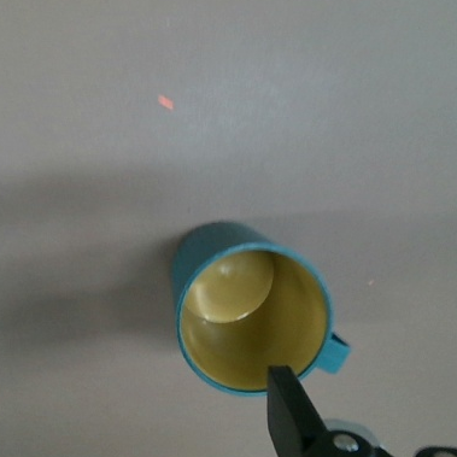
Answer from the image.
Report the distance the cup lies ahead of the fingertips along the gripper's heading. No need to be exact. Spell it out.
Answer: one hundred sixty-five millimetres
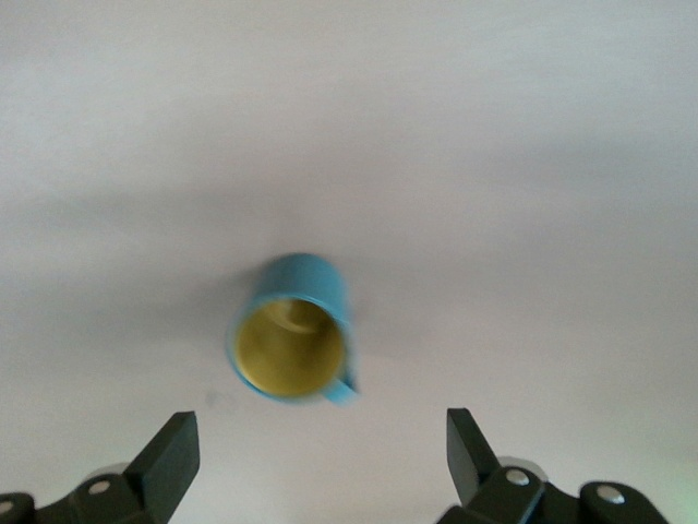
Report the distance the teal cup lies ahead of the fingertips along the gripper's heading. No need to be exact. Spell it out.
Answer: one hundred eighty-five millimetres
